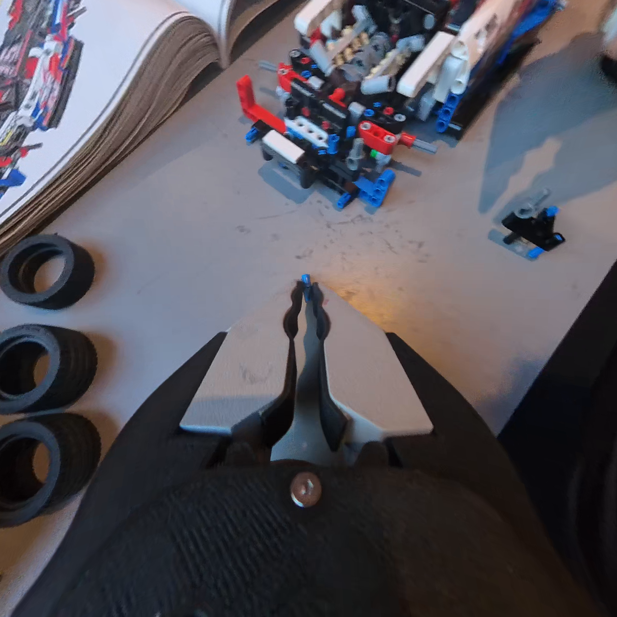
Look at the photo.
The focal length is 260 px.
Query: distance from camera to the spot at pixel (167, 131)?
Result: 18cm.
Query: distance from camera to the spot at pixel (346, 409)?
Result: 7cm.
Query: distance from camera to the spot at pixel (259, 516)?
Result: 5cm.
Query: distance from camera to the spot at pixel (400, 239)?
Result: 16cm.
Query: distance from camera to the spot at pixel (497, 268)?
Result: 16cm.
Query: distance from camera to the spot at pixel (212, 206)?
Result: 17cm.
